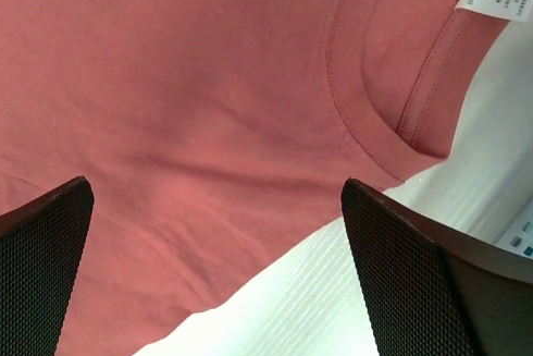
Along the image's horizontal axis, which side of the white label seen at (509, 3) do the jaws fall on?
left
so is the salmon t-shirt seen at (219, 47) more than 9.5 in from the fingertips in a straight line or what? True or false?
false
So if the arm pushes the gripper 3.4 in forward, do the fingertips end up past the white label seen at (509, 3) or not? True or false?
false
